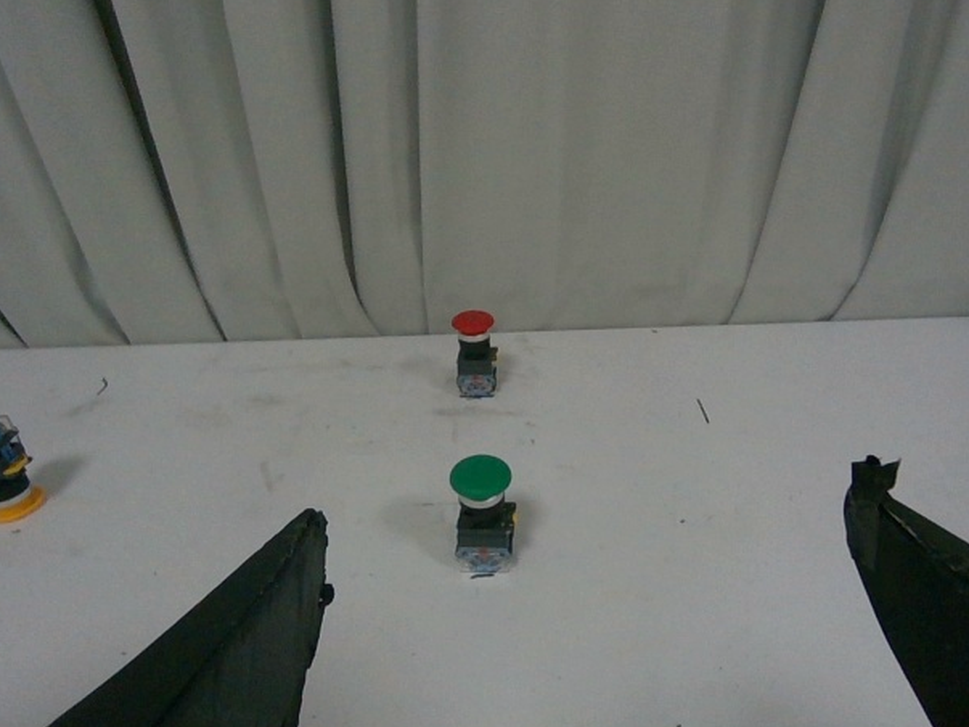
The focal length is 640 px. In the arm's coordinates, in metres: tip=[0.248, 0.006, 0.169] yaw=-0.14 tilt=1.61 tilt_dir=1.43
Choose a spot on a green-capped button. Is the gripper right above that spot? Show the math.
Green-capped button: pixel (481, 513)
Going straight down, the gripper lands: below the image
Gap right in the image ≈ -0.034 m
Gap up in the image ≈ 0.228 m
Image right, in the arm's axes = (cos(yaw), sin(yaw)) = (cos(-0.14), sin(-0.14)) = (0.990, -0.140)
Image up, in the arm's axes = (-sin(yaw), cos(yaw)) = (0.140, 0.990)
Move = gap right · image right + gap up · image up = -0.034 · (0.990, -0.140) + 0.228 · (0.140, 0.990) = (-0.002, 0.230) m
New position = tip + move = (0.248, 0.006) + (-0.002, 0.230) = (0.246, 0.236) m
Length of the move = √((-0.002)² + 0.230²) = 0.230 m
Lined up (within 0.02 m)? 0.230 ≥ 0.02, so no
